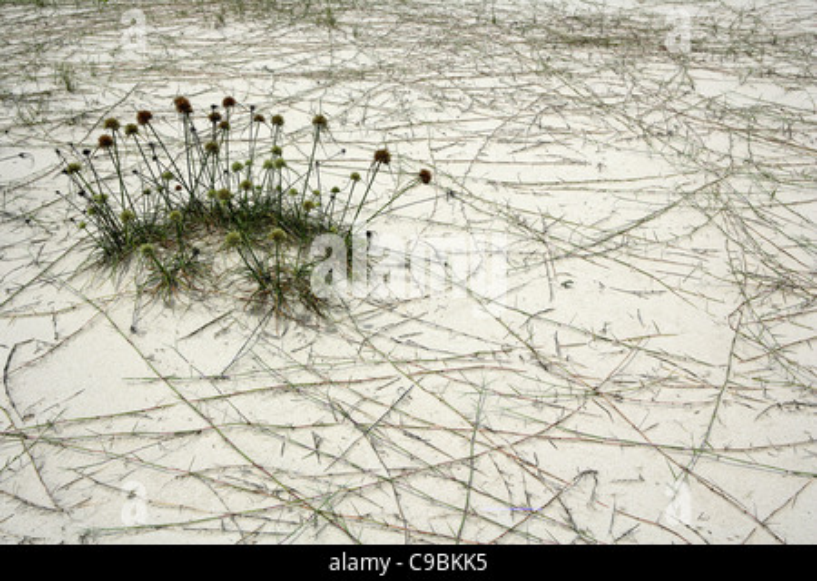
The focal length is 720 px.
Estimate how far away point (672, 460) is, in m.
1.049
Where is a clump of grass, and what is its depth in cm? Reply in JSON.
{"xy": [218, 198], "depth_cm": 130.8}
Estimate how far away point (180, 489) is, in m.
1.002
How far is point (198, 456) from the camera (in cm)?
104.0
